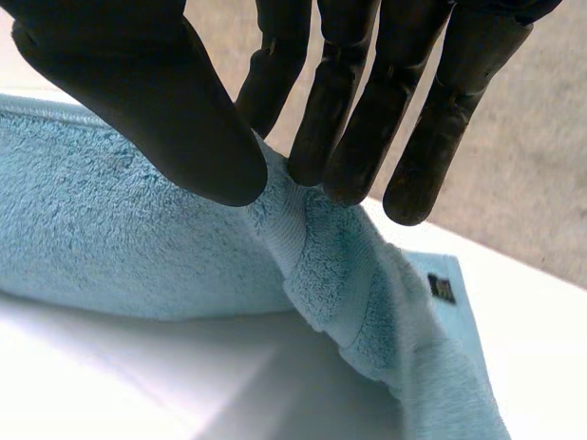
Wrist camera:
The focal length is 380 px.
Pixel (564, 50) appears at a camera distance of 50.7 centimetres.
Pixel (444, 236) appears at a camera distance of 61.4 centimetres.
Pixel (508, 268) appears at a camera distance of 57.4 centimetres.
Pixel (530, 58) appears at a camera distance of 52.6 centimetres.
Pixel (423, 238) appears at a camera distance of 57.8 centimetres.
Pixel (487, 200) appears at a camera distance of 59.8 centimetres.
